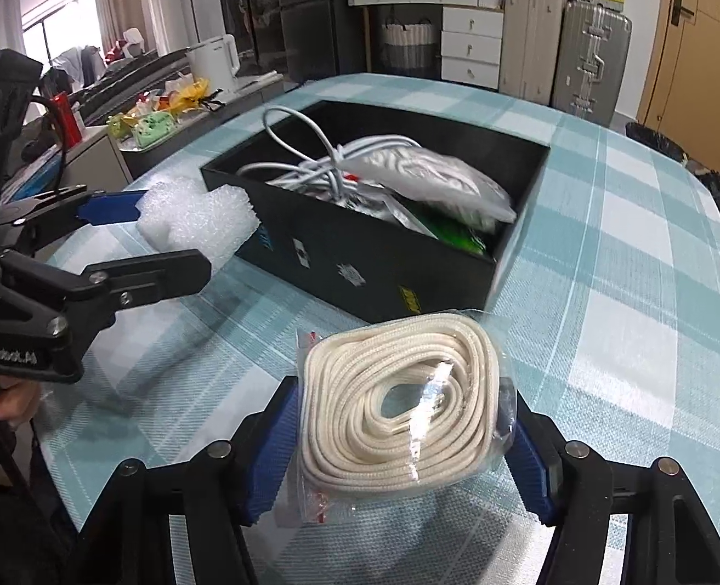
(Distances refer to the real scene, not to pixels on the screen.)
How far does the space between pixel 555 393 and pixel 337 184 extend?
16.8cm

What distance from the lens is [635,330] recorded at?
0.156 metres

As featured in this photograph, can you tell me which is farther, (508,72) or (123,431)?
(508,72)

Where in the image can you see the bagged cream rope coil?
(398, 408)

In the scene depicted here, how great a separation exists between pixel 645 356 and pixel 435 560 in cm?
16.4

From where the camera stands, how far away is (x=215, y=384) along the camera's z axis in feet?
0.547

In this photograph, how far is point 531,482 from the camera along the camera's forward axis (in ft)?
0.221

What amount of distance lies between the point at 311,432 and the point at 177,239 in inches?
3.78

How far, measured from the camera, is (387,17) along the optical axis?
1.717 meters

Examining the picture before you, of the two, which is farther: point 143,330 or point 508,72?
point 508,72

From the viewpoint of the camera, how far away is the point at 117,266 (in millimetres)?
99

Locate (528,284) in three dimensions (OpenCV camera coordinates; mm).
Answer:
(103, -5, 189)

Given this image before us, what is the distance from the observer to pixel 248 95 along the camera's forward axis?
917 mm

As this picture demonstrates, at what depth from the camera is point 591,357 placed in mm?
151

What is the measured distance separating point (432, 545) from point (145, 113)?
3.988ft

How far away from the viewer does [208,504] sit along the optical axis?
0.057 m

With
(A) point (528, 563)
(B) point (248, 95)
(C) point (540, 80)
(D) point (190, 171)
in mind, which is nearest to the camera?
(A) point (528, 563)

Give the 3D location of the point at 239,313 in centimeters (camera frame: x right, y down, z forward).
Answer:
(-7.4, 1.2, 19.7)
